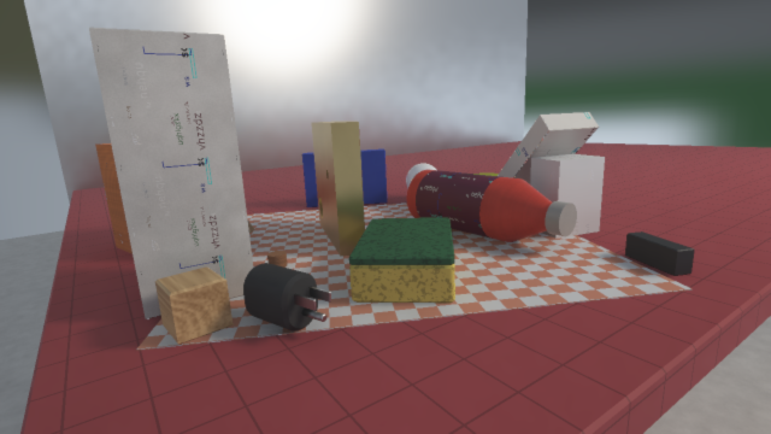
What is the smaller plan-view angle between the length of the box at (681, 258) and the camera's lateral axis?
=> Roughly 79°
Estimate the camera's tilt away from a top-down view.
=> Roughly 76°
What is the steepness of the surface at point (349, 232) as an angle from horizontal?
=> Roughly 90°
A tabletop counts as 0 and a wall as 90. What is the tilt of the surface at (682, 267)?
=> Roughly 90°
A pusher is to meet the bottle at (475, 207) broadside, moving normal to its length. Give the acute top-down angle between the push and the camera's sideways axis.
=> Roughly 38°
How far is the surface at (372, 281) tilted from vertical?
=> Roughly 0°
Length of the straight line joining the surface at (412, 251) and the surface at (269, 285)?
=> Roughly 10.0 cm
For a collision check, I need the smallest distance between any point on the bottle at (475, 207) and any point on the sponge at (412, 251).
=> Roughly 3.8 cm
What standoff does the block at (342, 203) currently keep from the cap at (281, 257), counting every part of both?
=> Roughly 5.0 cm
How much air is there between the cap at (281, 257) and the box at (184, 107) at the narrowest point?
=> Roughly 2.3 cm
